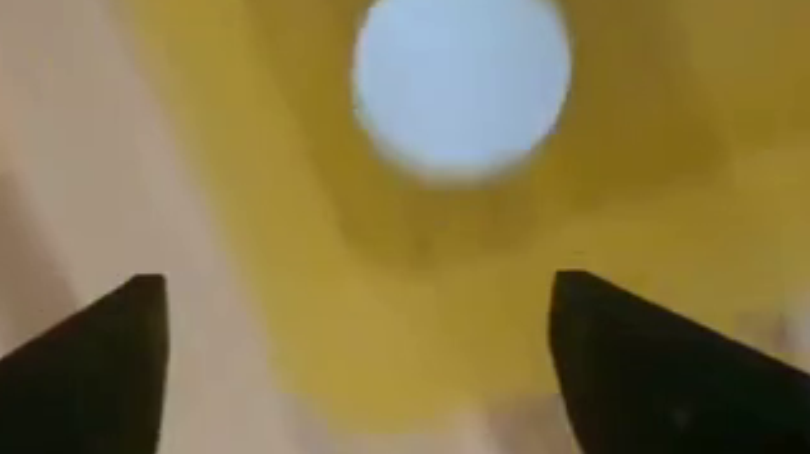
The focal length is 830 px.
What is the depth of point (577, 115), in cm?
20.3
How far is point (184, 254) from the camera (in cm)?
22.6
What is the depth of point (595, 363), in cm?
9.2
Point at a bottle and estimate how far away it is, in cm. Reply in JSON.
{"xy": [460, 67], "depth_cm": 13.6}
